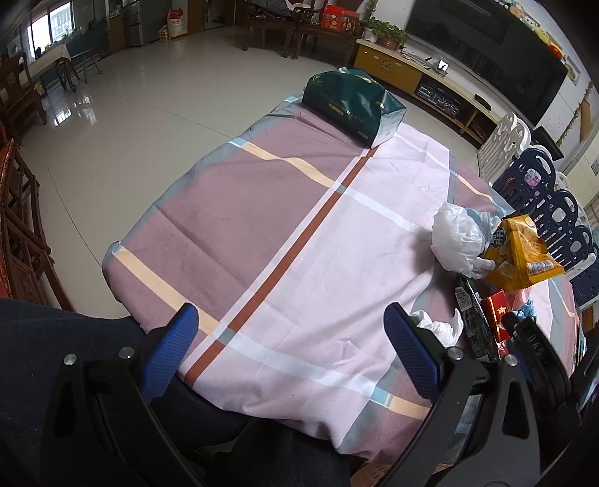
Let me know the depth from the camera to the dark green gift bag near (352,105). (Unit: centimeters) 30.1 centimeters
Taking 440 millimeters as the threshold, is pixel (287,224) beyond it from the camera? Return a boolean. False
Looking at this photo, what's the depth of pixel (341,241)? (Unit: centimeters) 23.3 centimeters
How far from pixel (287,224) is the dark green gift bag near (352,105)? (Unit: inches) 8.9 inches
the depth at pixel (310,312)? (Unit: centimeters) 19.2 centimeters
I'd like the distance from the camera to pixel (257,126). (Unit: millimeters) 310 millimeters
